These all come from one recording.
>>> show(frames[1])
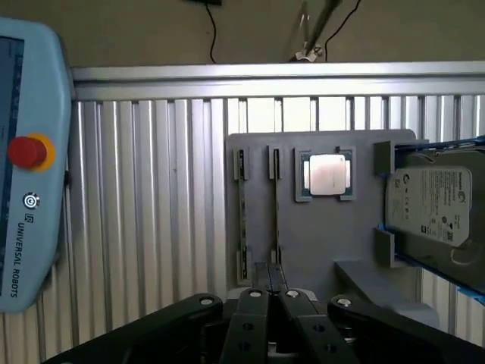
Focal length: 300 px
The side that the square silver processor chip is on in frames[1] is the right.
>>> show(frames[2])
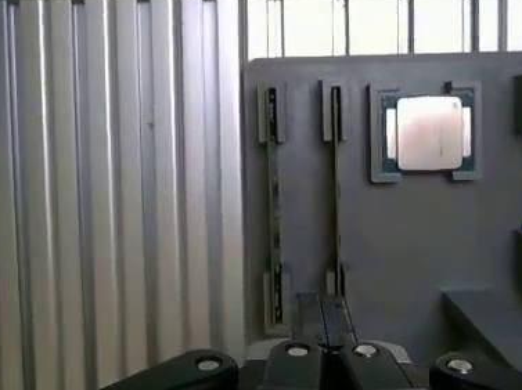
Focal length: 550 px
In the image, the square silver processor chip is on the right.
